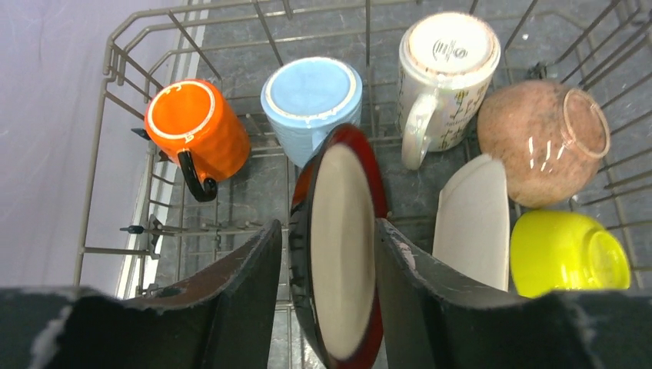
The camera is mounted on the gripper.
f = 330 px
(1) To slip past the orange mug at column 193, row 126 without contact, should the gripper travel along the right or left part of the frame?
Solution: Right.
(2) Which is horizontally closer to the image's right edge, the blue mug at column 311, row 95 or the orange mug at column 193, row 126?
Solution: The blue mug.
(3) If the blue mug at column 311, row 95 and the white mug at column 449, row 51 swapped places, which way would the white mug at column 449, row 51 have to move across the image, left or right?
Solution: Left.
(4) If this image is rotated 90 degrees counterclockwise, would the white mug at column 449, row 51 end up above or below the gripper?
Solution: Above.
